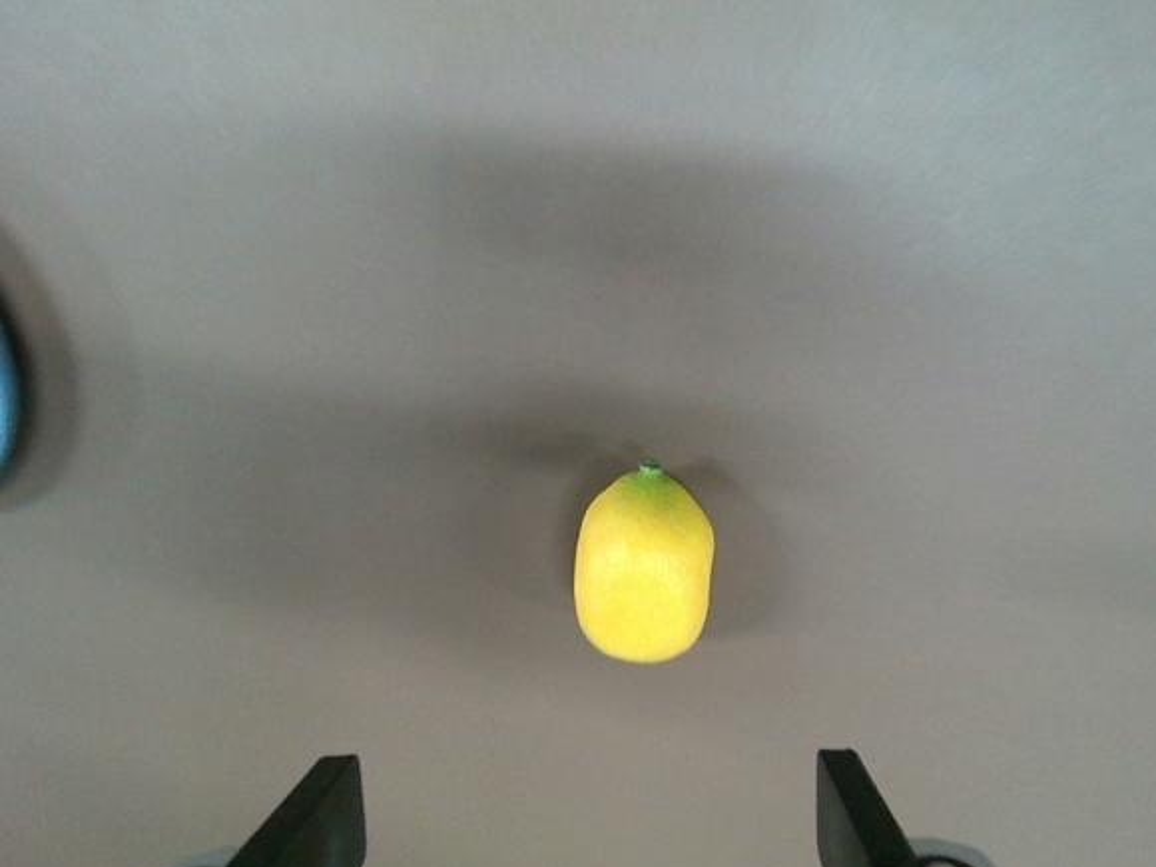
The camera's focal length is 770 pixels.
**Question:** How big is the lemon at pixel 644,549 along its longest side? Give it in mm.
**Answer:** Approx. 81 mm

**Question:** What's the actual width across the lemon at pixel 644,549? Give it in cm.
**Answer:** Approx. 5.4 cm

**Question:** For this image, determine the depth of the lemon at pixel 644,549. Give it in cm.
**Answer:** Approx. 29.3 cm

